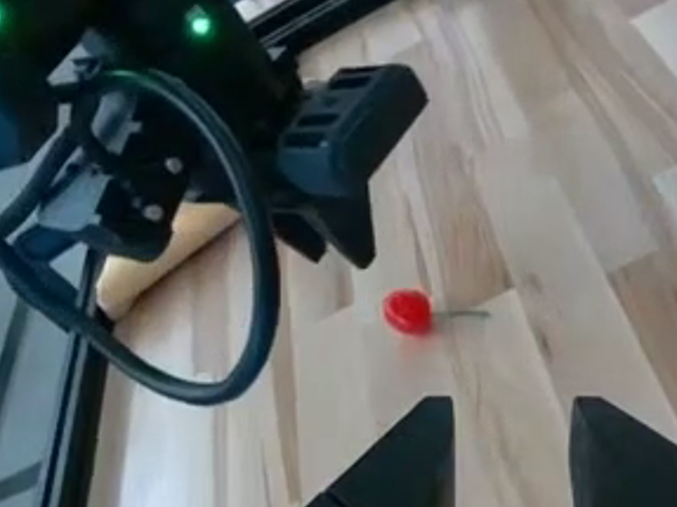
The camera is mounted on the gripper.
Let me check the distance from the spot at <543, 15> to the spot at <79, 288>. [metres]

approximately 0.392 m

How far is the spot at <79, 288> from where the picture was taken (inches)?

approximately 23.6 in

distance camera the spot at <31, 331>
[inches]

approximately 98.3 in

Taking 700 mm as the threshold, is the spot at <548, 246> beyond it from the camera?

no

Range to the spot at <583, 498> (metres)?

approximately 0.092 m

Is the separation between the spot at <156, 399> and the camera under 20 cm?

no

